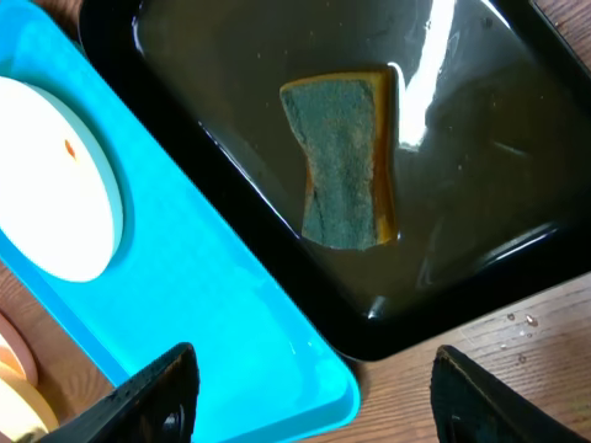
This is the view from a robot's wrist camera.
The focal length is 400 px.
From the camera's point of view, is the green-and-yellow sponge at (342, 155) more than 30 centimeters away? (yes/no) No.
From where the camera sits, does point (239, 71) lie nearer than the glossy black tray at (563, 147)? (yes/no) No.
